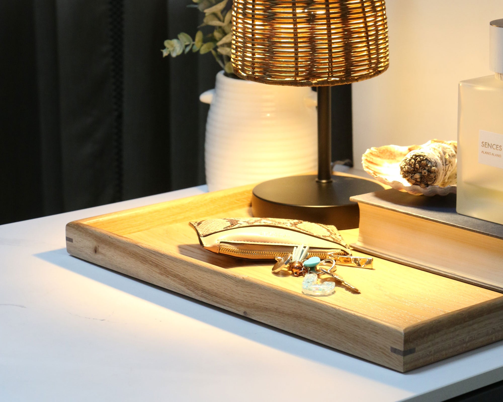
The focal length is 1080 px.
> Can you estimate how wide the white ceramic vase actually is?
A grasp on the white ceramic vase requires a jaw opening of about 11.9 cm.
> Any idea how wide the dried sage bundle is?
The physical width of the dried sage bundle comes out to 3.7 cm.
> If I drew a straight line from the dried sage bundle at [431, 164] to the gold leather wallet at [268, 237], how long would it be?
The 3D distance between the dried sage bundle at [431, 164] and the gold leather wallet at [268, 237] comes to 14.8 cm.
> The keychain charm at [317, 270] and the white ceramic vase: which one is nearer to the camera?
The keychain charm at [317, 270] and the white ceramic vase differ in depth, and the closer of them is the keychain charm.
